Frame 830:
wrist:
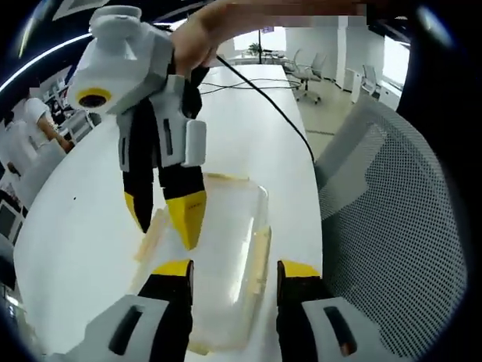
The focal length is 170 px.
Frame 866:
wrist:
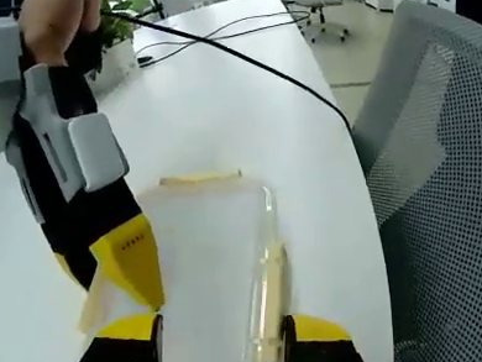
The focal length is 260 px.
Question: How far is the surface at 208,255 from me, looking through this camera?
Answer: 22.3 centimetres

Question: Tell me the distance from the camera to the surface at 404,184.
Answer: 21.5 centimetres

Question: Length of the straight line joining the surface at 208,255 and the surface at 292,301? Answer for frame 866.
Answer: 8.5 centimetres

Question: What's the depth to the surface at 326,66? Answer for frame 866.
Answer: 212.9 centimetres

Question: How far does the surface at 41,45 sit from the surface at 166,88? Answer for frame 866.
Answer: 45.1 centimetres

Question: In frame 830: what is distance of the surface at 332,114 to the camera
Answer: 223.1 centimetres

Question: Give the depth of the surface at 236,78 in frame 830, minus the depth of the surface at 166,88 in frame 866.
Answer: 36.8 centimetres

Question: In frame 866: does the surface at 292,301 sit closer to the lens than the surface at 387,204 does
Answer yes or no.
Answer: yes

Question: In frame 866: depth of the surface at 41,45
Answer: 8.6 centimetres

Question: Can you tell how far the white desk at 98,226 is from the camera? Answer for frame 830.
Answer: 22.4 centimetres

